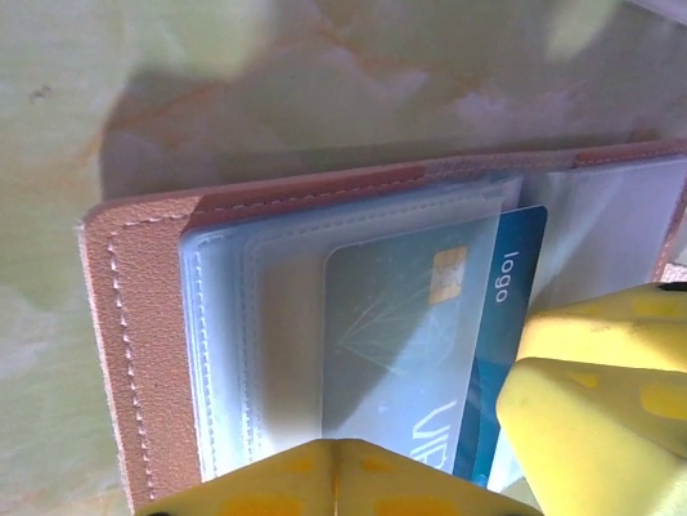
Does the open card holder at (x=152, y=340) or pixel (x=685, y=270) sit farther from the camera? Pixel (x=685, y=270), by depth.
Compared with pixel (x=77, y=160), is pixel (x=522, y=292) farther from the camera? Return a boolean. True
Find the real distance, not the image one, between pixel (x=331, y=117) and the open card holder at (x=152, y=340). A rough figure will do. It comes to 2 inches.
